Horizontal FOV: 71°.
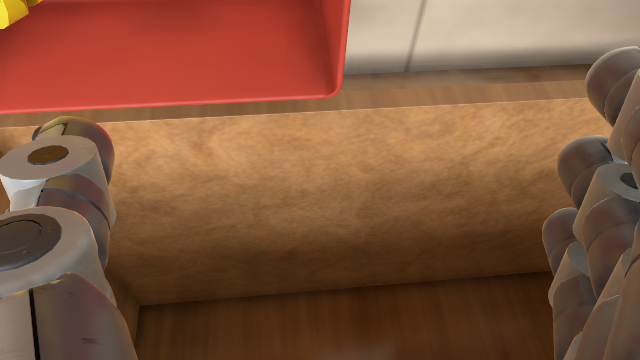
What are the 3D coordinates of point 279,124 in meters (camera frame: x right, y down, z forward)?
(-0.046, -0.063, 0.511)

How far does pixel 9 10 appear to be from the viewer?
0.980 feet

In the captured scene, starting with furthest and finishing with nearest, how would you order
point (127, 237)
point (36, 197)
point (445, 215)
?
point (445, 215) → point (127, 237) → point (36, 197)

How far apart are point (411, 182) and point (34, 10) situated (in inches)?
19.32

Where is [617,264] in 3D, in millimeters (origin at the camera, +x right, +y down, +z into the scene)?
(67, 19, 102)

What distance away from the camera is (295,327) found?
36.08 inches

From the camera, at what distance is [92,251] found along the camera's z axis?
101 millimetres

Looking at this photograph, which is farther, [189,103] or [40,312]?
[189,103]

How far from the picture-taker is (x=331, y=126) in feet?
1.715

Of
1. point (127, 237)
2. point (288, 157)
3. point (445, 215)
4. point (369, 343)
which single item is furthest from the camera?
point (369, 343)

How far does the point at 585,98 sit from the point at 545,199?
0.786 ft

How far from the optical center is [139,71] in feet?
1.371

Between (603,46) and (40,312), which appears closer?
(40,312)

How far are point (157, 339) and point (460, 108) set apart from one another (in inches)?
28.68

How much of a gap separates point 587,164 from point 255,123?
1.310 feet

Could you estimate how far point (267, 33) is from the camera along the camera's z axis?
17.89 inches

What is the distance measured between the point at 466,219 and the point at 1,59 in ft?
2.165

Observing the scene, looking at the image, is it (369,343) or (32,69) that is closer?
(32,69)

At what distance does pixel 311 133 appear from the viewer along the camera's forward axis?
0.530 metres

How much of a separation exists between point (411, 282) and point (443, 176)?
1.347 feet

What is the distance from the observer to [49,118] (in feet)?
1.579

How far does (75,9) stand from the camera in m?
0.465

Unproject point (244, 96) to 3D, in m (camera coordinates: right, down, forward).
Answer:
(-0.068, -0.075, 0.405)
